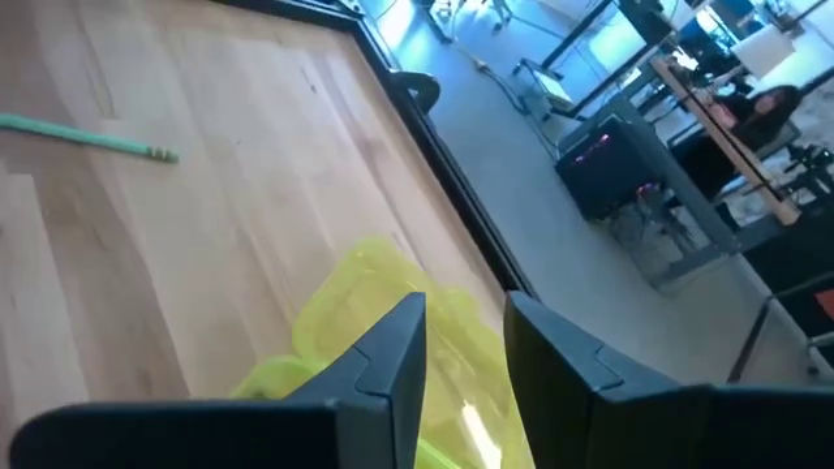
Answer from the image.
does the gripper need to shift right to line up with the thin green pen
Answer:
nope
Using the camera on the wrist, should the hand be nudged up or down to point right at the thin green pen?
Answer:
up
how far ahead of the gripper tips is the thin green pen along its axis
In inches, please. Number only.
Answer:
7.0
